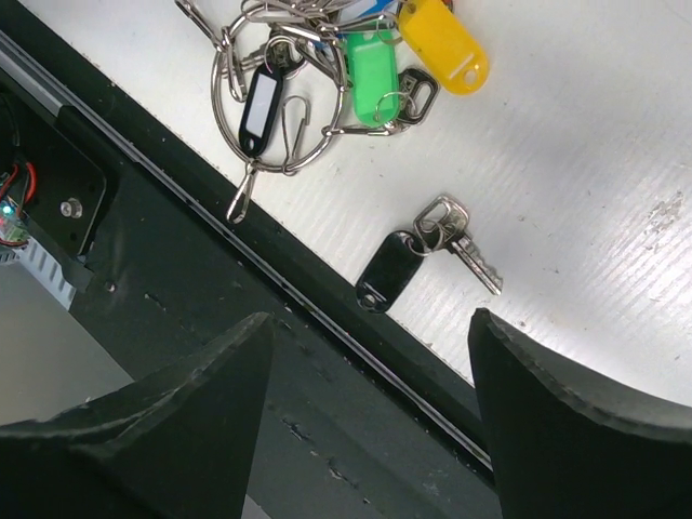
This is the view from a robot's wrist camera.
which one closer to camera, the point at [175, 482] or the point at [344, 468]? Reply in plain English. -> I'd say the point at [175, 482].
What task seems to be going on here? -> The gripper seems to be about to pick up a key from the white surface.
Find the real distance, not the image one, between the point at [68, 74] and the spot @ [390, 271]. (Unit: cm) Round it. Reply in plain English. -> About 25 cm.
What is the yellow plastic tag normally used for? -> It is normally used to label a key so it can be identified.
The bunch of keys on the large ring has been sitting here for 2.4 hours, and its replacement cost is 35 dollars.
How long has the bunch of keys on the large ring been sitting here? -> It has been sitting here for 2.4 hours.
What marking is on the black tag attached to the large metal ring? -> A white rectangular label.
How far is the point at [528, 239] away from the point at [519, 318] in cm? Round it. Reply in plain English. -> ~4 cm
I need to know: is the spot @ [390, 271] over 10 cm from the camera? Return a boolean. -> true
